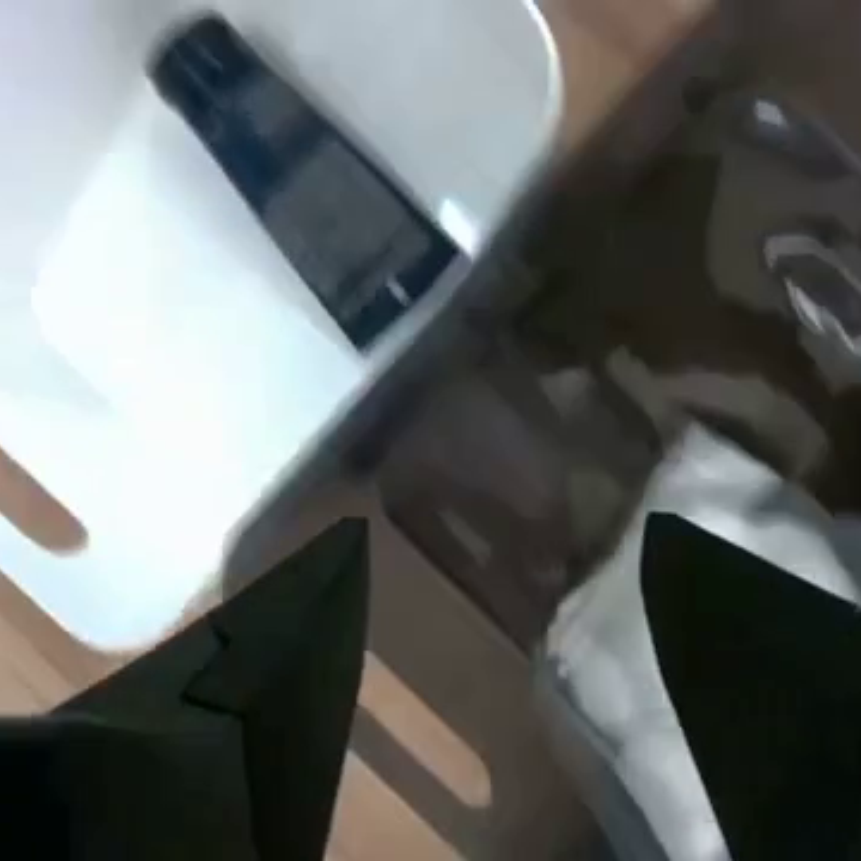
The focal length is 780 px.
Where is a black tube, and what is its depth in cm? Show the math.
Location: (297, 178)
Edges: (166, 44), (413, 304)
Span in the image = √((413 - 166)² + (304 - 44)²) = 359 px
Actual span ≈ 10.0 cm
Distance = focal length · actual span / span in the image = 780 · 10.0 / 359 = 21.7 cm
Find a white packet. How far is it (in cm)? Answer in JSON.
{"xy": [618, 682], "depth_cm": 19.5}
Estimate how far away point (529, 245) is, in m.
0.233
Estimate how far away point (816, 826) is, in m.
0.067
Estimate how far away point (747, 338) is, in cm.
22.3
